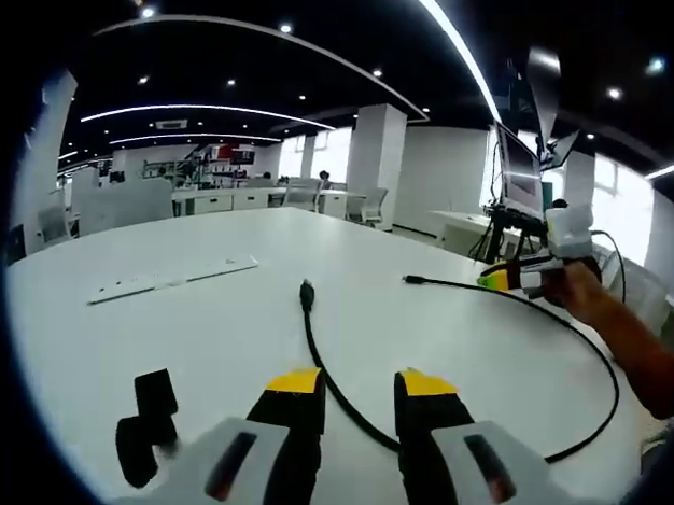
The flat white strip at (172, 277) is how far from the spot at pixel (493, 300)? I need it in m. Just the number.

0.497

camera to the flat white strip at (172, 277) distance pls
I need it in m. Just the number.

0.275

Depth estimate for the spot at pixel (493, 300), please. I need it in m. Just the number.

0.292

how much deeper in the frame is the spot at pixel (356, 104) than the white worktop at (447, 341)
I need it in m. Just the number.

3.892

